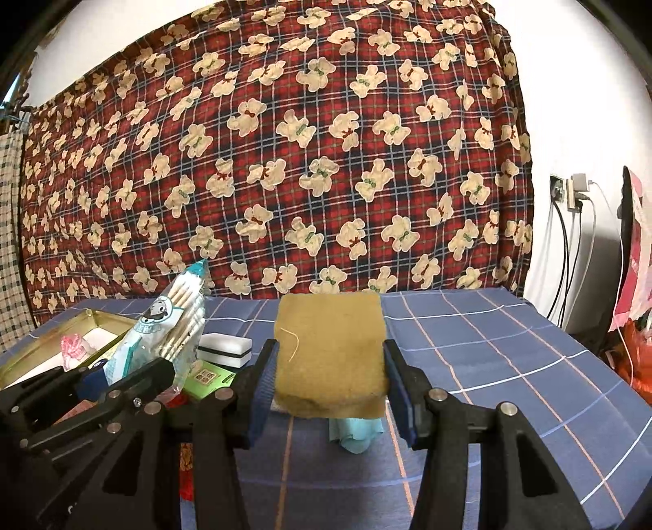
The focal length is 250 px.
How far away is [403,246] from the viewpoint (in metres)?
0.48

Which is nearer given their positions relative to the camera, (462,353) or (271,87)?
(462,353)

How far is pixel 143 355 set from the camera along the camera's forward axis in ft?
0.34

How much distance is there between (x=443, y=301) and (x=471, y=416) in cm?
42.5

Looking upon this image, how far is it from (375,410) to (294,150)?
0.43m

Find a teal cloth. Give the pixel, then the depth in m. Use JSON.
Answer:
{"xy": [354, 432], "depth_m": 0.169}

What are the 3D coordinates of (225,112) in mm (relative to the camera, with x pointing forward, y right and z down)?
(363, -193, -315)

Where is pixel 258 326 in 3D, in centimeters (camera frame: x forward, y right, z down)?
(38.1, -11.0, 7.2)

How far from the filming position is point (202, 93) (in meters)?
0.35

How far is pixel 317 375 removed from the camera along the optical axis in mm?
105

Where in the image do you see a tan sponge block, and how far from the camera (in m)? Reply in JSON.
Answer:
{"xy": [331, 354], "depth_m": 0.112}

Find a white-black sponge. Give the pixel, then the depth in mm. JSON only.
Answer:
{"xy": [224, 350], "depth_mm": 256}

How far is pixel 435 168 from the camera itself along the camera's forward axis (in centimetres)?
41.6

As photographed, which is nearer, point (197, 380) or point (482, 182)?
point (197, 380)

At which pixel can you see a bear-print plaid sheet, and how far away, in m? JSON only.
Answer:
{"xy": [285, 163], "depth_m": 0.415}

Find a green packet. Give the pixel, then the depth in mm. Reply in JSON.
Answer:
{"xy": [208, 377], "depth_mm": 220}

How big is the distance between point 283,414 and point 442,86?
2.020 ft

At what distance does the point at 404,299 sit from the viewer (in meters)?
0.47

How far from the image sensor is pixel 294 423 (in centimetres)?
20.0

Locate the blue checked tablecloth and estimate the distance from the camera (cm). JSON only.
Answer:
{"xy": [489, 367], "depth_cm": 25.0}

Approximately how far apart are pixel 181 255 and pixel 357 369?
1.589 feet

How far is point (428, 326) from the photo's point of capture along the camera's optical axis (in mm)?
363

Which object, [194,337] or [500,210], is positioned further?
[500,210]
